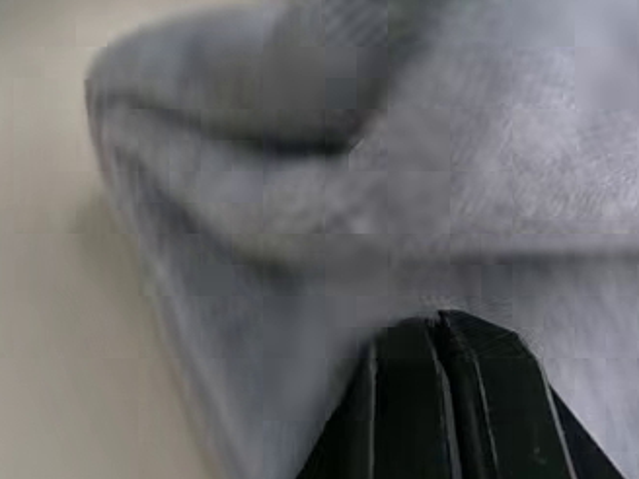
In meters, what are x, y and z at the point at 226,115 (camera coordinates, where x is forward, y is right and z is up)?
(0.090, -0.010, 0.014)

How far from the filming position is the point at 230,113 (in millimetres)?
89

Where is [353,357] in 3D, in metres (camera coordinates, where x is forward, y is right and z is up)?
(0.089, 0.004, -0.014)

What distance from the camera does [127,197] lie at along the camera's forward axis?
0.340 ft

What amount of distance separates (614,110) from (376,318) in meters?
0.036

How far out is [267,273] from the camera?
3.69 inches

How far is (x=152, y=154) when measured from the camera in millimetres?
100

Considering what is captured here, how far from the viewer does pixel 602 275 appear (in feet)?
0.340

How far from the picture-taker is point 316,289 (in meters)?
0.092

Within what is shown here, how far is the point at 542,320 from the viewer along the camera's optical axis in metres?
0.097

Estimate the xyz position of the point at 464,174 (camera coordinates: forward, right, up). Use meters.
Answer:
(0.074, 0.014, 0.006)

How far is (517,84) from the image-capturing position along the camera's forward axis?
67 millimetres

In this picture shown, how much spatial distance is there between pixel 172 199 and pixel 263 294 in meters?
0.018

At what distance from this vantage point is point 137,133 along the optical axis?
0.101 metres

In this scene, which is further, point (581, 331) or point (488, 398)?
point (581, 331)

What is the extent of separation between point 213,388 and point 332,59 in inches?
1.63
